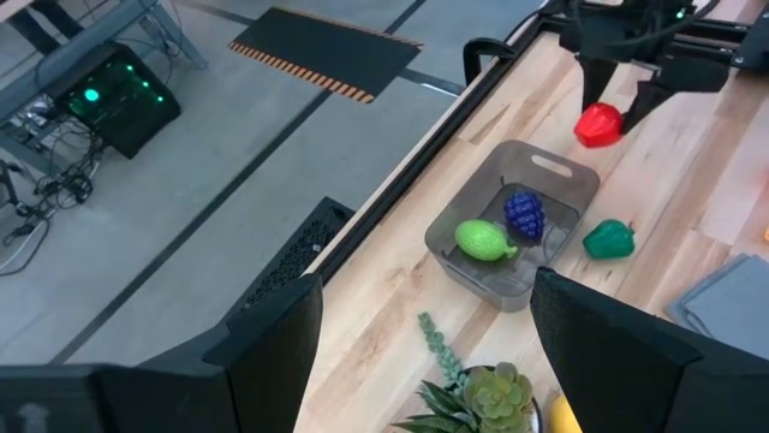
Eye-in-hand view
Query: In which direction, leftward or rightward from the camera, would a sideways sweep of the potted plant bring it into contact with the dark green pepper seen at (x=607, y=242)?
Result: Rightward
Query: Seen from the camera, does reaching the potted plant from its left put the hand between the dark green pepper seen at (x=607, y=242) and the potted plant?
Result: No
